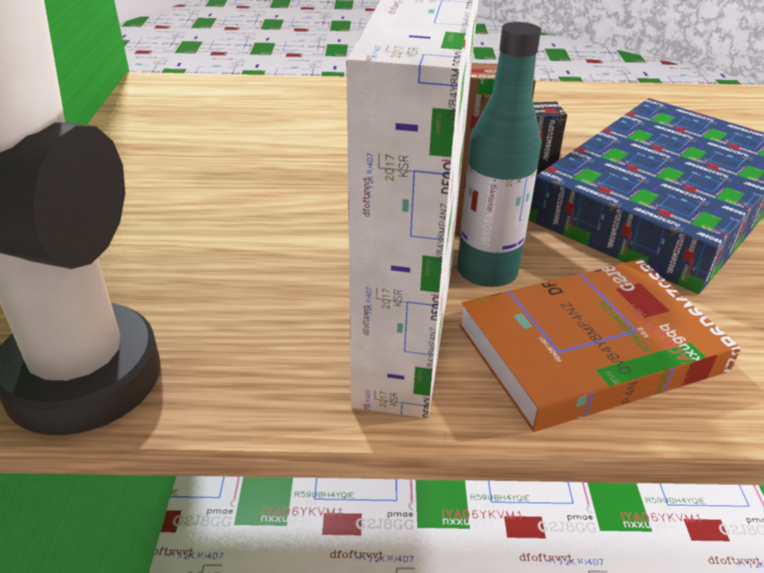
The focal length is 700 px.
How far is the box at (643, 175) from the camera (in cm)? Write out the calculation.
Physical size ~ 19.7 cm
Edge pixels: (578, 147), (756, 224)
Size in the image = sqrt((756 - 578)**2 + (224 - 147)**2) = 194 px
Depth = focal length * physical size / size in the image = 700 * 19.7 / 194 = 71.1 cm
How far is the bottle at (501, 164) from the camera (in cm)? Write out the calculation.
Physical size ~ 23.4 cm
Edge pixels: (481, 285), (525, 22)
Size in the image = sqrt((525 - 481)**2 + (285 - 22)**2) = 267 px
Depth = focal length * physical size / size in the image = 700 * 23.4 / 267 = 61.3 cm
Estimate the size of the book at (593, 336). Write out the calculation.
Physical size ~ 18.9 cm
Edge pixels: (489, 369), (694, 306)
Size in the image = sqrt((694 - 489)**2 + (369 - 306)**2) = 214 px
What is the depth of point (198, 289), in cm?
64.8
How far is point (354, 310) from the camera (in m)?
0.475
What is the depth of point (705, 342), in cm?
56.4
